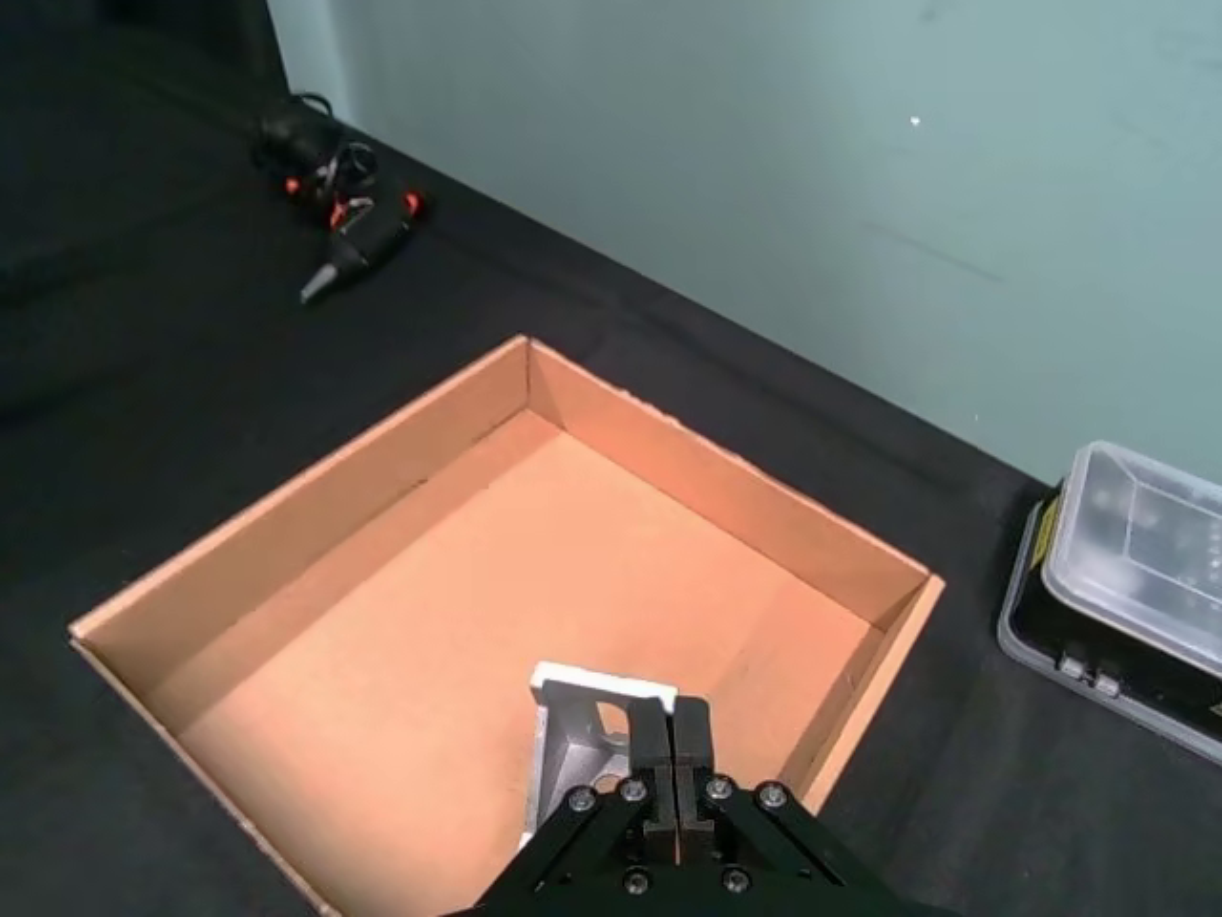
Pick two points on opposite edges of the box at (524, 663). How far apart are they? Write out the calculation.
Real span ≈ 21.4 cm
Edge pixels: (255, 839), (789, 491)
Span in pixels = √((789 − 255)² + (839 − 491)²) = 637 px
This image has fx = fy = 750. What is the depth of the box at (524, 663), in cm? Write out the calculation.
Distance = focal length × real span ÷ span in pixels = 750 × 21.4 ÷ 637 = 25.2 cm
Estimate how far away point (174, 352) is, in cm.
36.3
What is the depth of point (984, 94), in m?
0.520
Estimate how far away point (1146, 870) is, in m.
0.244
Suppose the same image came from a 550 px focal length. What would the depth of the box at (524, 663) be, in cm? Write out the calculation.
Distance = focal length × real span ÷ span in pixels = 550 × 21.4 ÷ 637 = 18.5 cm
